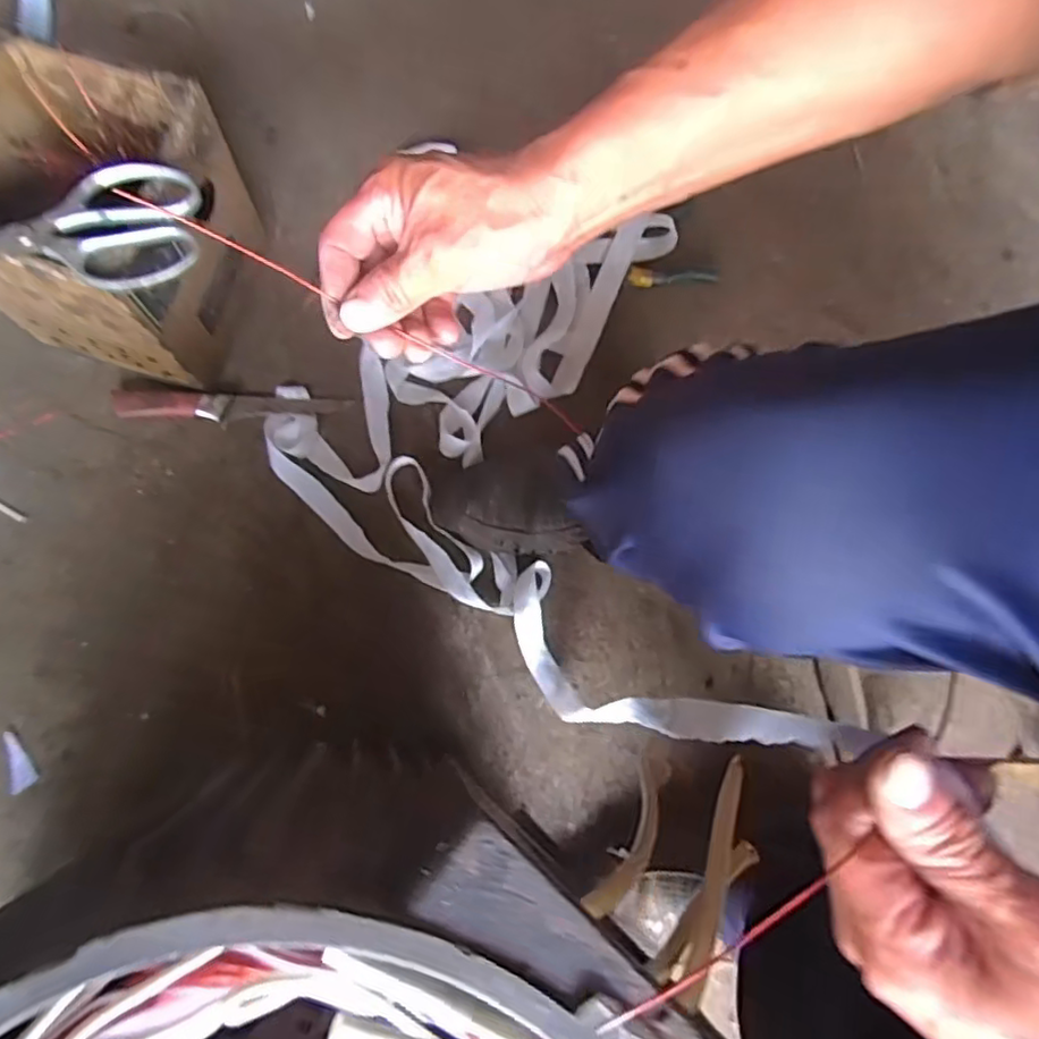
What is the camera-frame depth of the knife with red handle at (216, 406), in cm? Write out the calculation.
Opposite edges: (112, 393), (350, 408)
Physical span across the view ≈ 24.7 cm
Apparent span = √((350 - 112)² + (408 - 393)²) = 238 px
Focal length ≈ 710 px
Distance = focal length · physical span / apparent span = 710 · 24.7 / 238 = 73.7 cm
